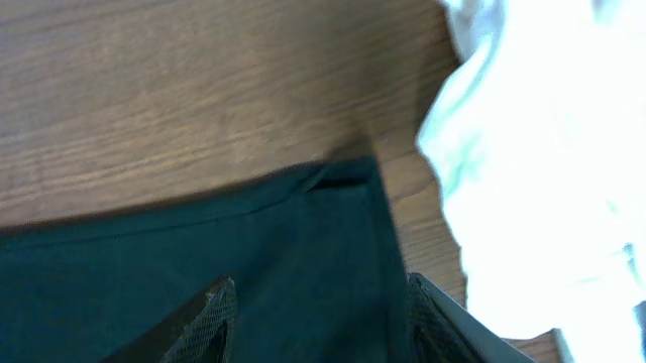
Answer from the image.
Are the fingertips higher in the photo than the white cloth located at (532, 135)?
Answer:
No.
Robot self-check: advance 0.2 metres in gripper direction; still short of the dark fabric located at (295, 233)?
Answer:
no
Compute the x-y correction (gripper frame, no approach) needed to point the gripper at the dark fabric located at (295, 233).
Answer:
Go 1.7 centimetres to the left and 5.2 centimetres down.
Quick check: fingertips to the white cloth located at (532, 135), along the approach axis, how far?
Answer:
Still 9.9 centimetres.
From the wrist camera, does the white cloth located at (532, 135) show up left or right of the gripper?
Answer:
The white cloth located at (532, 135)? right.
